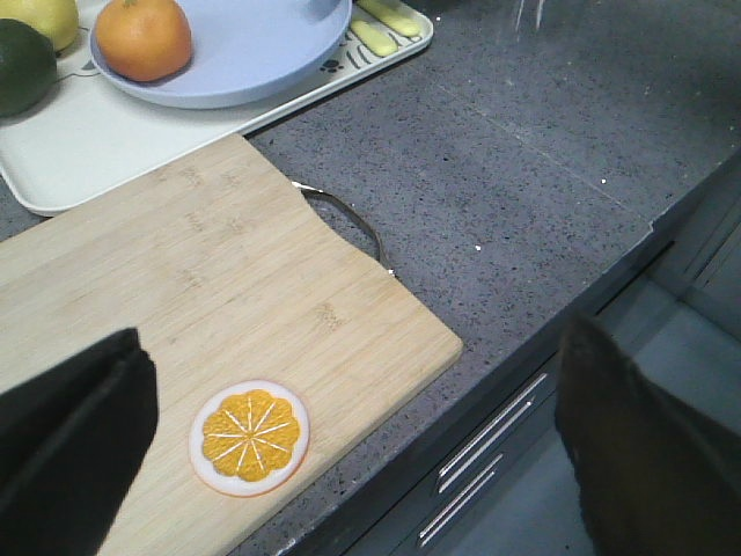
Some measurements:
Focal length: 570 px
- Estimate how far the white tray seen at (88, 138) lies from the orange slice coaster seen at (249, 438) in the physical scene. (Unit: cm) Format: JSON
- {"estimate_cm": 29.0}
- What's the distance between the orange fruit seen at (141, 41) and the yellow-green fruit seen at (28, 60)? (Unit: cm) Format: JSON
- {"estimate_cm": 8.4}
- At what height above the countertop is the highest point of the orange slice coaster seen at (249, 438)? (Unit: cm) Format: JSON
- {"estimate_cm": 1.9}
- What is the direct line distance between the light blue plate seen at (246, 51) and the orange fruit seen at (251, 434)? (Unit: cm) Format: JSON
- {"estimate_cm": 36.9}
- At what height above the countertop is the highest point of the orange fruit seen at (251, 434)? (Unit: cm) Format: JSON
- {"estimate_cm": 1.9}
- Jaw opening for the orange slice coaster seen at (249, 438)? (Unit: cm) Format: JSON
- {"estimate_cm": 5.8}
